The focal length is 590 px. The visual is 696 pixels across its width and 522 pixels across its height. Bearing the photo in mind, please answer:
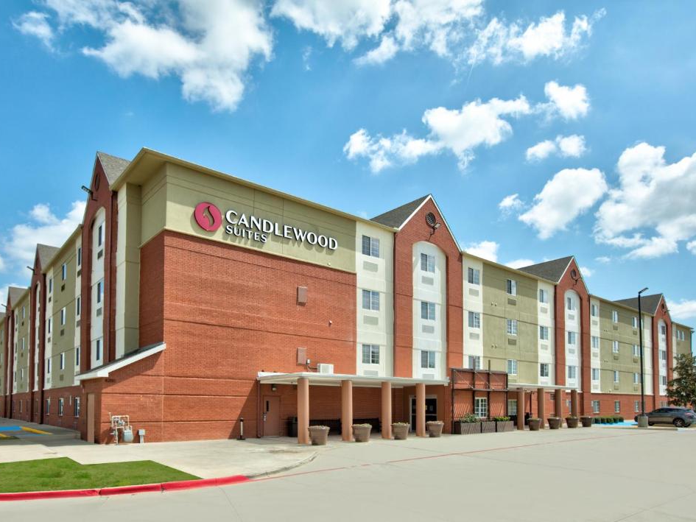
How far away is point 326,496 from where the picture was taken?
12.8 meters

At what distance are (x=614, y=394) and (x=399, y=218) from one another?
3655 centimetres

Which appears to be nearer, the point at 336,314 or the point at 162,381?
the point at 162,381

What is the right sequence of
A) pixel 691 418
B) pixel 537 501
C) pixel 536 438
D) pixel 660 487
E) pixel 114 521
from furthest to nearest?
pixel 691 418 > pixel 536 438 > pixel 660 487 > pixel 537 501 > pixel 114 521

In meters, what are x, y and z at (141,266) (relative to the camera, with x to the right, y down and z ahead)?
(-10.05, 0.25, 29.00)

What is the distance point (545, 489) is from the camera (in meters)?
14.3

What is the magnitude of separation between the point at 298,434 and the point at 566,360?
118 ft

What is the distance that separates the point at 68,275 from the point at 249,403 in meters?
19.4

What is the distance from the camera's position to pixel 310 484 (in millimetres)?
14551

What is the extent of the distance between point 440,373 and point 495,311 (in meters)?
8.64

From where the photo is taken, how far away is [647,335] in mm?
69212

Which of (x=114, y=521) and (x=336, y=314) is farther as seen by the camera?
(x=336, y=314)

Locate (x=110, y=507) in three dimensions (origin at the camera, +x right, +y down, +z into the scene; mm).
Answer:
(-4582, 4769, 11500)

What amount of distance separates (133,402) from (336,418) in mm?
10955

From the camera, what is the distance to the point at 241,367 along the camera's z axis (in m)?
28.0

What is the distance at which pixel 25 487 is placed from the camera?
515 inches

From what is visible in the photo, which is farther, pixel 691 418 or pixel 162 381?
pixel 691 418

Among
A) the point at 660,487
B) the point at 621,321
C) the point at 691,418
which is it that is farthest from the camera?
the point at 621,321

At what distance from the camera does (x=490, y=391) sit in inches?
1485

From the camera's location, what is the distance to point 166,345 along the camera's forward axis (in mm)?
25735

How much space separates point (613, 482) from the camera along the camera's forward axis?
1572 cm

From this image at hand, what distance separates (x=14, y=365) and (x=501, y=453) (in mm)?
52173

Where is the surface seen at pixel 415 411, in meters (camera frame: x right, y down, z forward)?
(4.07, 9.17, 35.92)
